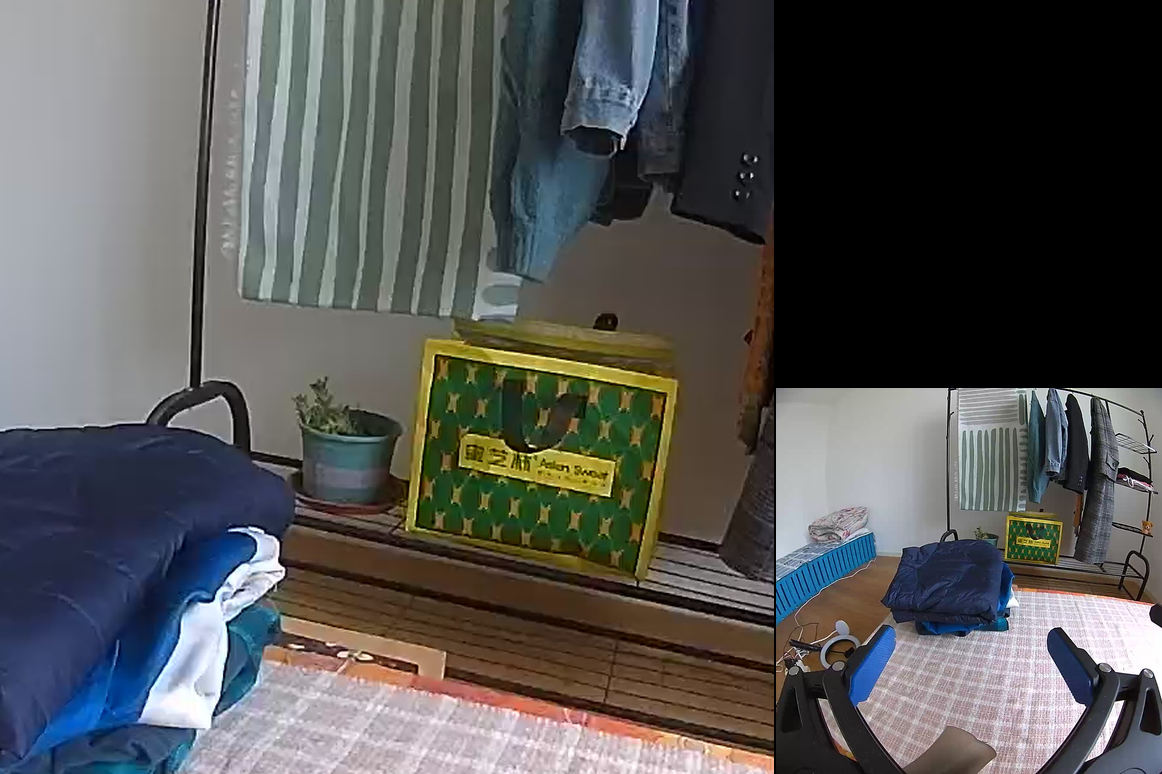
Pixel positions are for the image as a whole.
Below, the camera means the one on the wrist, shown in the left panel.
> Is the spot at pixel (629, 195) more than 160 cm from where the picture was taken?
no
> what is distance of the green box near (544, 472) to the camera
That's 102.2 cm.
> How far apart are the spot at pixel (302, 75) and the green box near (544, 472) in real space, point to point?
65.7 cm
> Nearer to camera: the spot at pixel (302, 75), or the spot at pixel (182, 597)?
The spot at pixel (182, 597), by the look of it.
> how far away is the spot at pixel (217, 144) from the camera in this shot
Estimated at 124.5 cm.
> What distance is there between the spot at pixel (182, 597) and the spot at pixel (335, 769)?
I'd say 15.2 cm.
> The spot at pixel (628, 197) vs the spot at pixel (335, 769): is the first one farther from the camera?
yes
